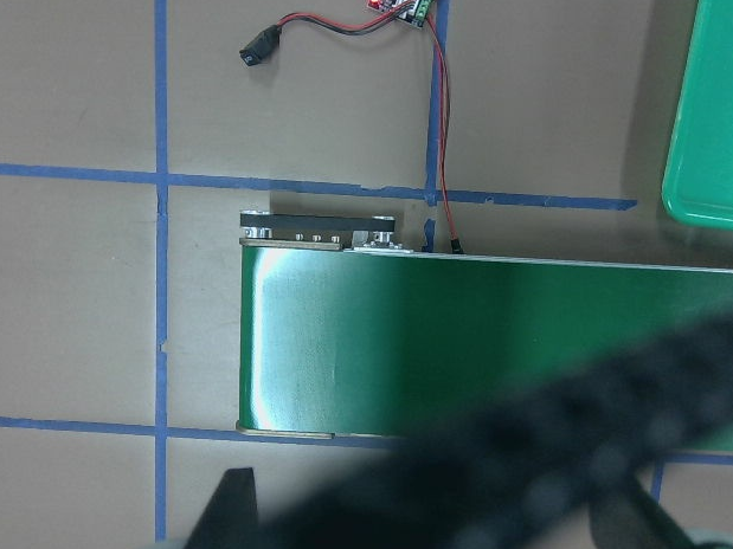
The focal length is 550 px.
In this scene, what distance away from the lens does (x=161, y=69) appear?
18.81 inches

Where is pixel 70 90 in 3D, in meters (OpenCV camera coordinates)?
(-0.257, -0.160, 0.481)

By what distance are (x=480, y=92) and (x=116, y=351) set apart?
0.405 metres

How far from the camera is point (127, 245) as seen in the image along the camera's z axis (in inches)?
19.68

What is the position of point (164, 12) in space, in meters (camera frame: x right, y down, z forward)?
(-0.172, -0.223, 0.471)

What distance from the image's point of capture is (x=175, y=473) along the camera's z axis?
0.530 meters

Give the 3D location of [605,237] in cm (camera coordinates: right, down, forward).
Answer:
(21.6, -3.4, 49.3)

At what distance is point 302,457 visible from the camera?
1.723 ft

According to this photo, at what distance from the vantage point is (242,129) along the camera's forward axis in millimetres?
484

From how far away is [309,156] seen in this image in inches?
19.15

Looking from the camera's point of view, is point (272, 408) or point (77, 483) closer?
point (272, 408)

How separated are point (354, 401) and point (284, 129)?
0.241m

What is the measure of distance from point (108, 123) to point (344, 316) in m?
0.271

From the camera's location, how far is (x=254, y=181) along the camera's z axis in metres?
0.490

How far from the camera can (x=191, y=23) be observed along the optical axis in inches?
18.58

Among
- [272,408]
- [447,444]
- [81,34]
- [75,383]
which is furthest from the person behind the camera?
[75,383]

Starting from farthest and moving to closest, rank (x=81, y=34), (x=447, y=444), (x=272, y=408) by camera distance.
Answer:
(x=81, y=34)
(x=272, y=408)
(x=447, y=444)

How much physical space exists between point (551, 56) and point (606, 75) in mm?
52

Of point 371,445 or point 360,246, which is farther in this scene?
point 371,445

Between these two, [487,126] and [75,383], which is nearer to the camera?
[487,126]

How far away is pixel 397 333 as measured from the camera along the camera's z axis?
0.433 meters

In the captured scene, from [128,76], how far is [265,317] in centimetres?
24.6

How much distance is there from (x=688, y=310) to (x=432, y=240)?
0.698 ft
